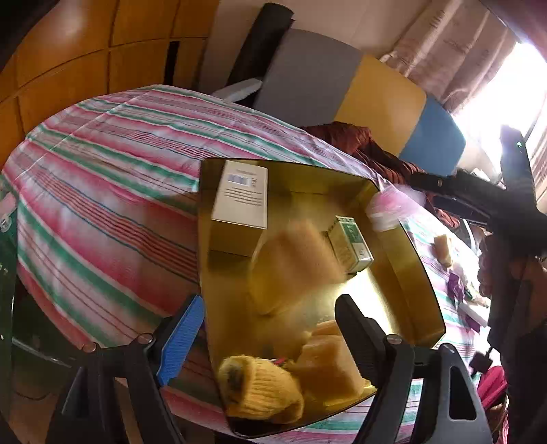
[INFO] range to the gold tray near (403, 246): 0.261 m
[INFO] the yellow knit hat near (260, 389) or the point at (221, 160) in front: The yellow knit hat near (260, 389)
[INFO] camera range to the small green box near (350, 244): 0.238 m
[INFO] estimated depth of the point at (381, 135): 0.807 m
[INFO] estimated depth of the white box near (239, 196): 0.203 m
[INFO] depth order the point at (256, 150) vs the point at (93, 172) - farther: The point at (256, 150)
